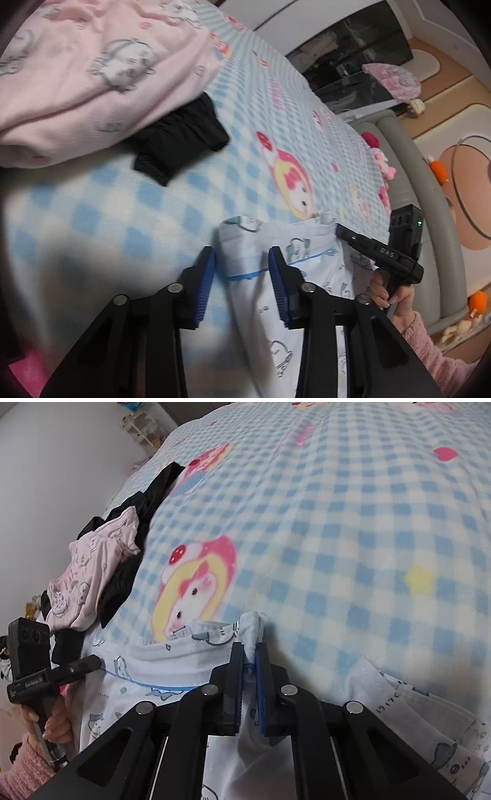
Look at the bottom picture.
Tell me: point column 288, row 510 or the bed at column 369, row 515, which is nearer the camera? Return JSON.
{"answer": "bed at column 369, row 515"}

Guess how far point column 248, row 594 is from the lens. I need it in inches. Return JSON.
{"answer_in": 6.0}

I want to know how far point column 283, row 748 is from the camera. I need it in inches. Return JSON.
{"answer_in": 3.7}

